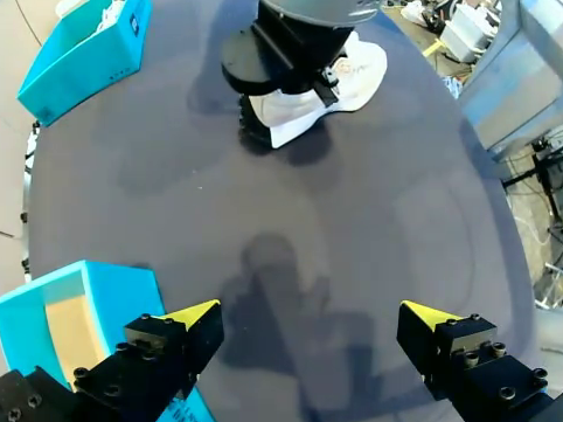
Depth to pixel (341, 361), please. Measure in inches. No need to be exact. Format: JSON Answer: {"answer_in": 11}
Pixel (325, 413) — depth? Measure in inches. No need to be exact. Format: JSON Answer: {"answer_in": 10}
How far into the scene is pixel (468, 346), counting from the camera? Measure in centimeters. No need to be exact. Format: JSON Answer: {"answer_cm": 6}
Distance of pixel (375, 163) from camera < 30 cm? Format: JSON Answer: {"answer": false}
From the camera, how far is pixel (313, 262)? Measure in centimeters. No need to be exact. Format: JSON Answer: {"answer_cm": 31}
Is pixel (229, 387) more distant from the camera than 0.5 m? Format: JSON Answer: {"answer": false}
